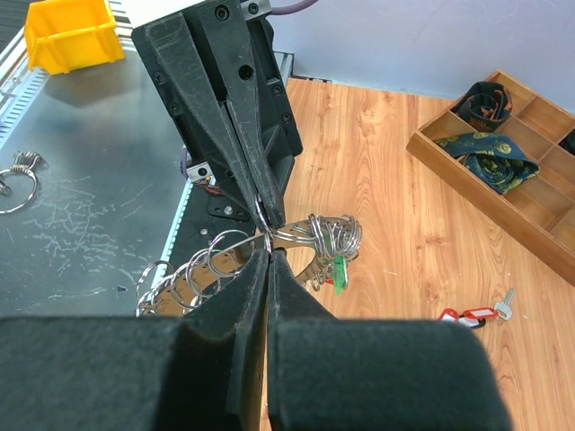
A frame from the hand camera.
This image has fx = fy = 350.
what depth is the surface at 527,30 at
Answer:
625 millimeters
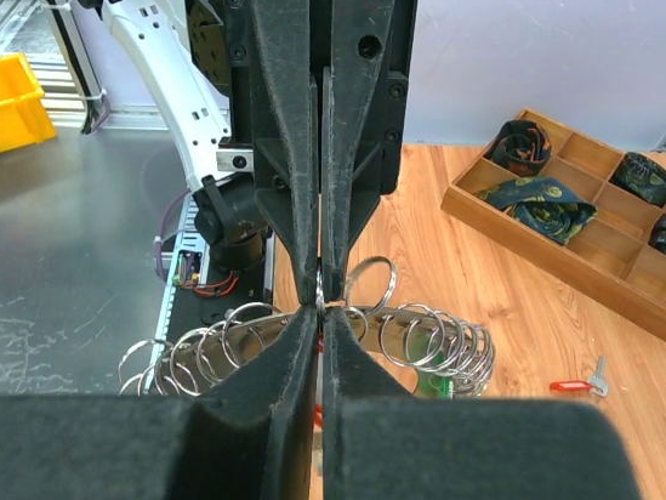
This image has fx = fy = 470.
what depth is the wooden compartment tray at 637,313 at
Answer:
582 millimeters
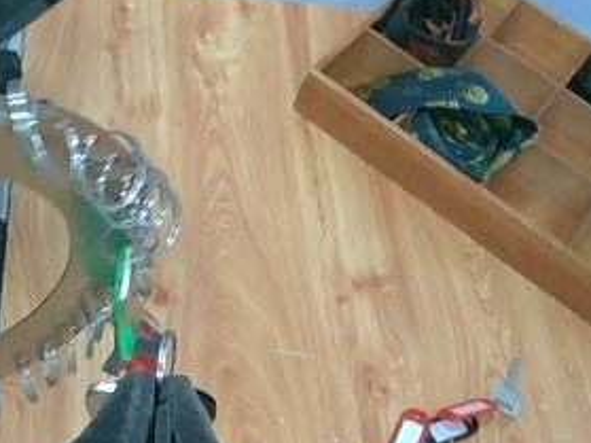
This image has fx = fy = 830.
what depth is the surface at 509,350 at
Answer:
670 millimeters
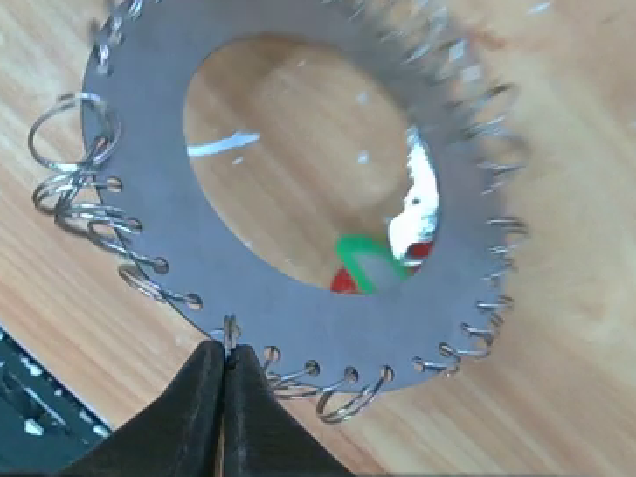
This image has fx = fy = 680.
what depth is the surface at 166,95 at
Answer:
210 millimeters
